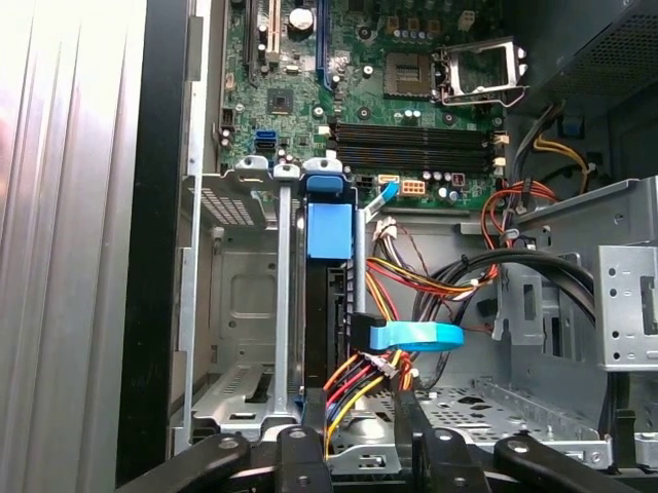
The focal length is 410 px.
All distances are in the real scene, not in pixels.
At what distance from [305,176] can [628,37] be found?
24.2cm

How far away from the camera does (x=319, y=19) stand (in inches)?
13.72

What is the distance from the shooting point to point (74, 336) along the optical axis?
0.33 metres

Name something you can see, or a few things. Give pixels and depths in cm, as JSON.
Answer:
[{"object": "grey metal drive cage", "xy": [235, 297], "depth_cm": 33.5}, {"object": "motherboard", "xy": [411, 124], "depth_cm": 34.8}, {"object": "disk", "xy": [326, 308], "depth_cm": 19.3}]

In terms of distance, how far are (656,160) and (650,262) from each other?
186mm

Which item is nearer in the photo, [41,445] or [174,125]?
[174,125]

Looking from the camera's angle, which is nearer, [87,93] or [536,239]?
[536,239]

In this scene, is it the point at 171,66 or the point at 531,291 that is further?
the point at 531,291

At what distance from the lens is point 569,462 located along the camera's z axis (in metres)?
0.10

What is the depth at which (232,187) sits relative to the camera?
21.4 cm

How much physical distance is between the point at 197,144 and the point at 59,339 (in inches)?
9.69

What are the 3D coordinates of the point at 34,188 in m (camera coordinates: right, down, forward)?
(-0.246, -0.053, 0.337)

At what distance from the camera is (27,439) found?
0.32 meters

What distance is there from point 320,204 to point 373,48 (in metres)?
0.23

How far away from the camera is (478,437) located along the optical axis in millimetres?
216

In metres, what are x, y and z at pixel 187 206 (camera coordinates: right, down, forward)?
(-0.062, -0.020, 0.180)

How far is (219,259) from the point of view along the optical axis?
33.8 centimetres

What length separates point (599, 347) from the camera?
0.20m
